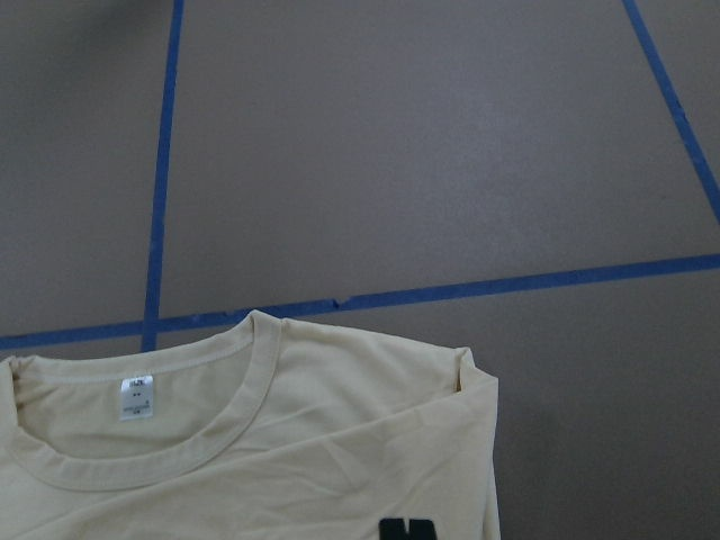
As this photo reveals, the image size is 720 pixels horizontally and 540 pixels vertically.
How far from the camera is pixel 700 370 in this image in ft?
1.017

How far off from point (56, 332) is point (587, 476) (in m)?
0.351

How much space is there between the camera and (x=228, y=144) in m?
0.415

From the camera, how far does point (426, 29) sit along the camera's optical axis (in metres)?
0.451

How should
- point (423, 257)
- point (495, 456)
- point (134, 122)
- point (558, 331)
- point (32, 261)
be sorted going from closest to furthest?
point (495, 456)
point (558, 331)
point (423, 257)
point (32, 261)
point (134, 122)

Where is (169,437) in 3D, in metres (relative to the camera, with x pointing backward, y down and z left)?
(-0.318, 0.103, 0.117)

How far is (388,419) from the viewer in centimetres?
31.4

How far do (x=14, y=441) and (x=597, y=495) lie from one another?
0.352 meters

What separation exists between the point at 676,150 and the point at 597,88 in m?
0.077

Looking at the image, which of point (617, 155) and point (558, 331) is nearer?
point (558, 331)

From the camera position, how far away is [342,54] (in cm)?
44.7

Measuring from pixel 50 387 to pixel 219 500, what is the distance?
0.141 metres

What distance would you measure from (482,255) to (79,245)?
0.963 feet

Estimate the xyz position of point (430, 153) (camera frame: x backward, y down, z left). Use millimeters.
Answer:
(-394, -87, -52)

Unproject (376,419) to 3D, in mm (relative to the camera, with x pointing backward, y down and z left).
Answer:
(-315, 91, -9)

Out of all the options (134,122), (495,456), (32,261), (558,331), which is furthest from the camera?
(134,122)

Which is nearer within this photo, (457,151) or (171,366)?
(171,366)

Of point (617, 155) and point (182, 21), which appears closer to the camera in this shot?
point (617, 155)

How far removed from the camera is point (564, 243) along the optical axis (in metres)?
0.353

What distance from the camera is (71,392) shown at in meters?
0.337

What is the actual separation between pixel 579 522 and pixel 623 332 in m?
0.116

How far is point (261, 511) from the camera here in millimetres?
293

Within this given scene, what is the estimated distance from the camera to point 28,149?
1.416 ft
